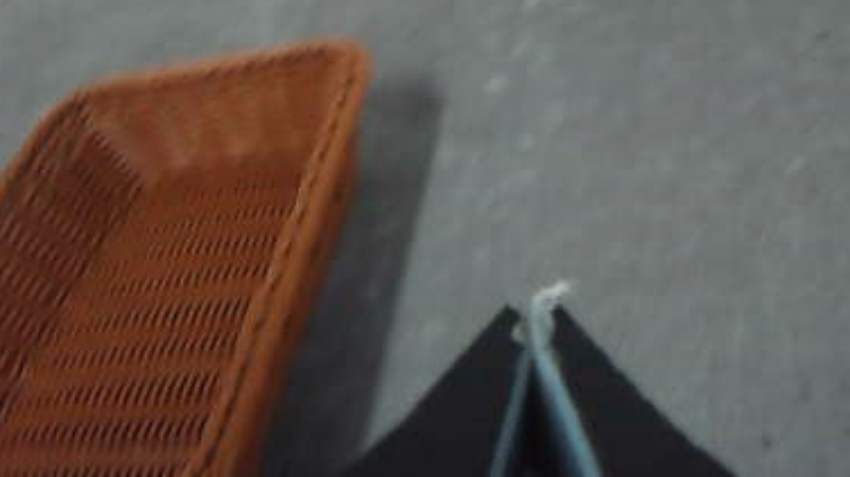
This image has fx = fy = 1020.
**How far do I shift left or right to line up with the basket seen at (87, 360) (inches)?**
That's 8.5 inches left.

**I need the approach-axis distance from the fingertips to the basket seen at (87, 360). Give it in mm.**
298 millimetres ahead.

